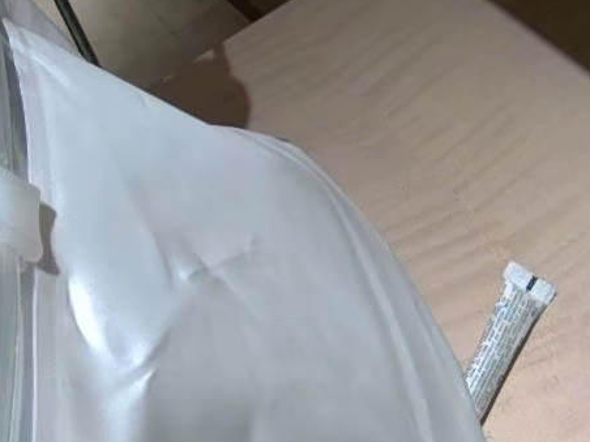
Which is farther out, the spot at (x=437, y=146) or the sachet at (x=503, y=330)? The spot at (x=437, y=146)
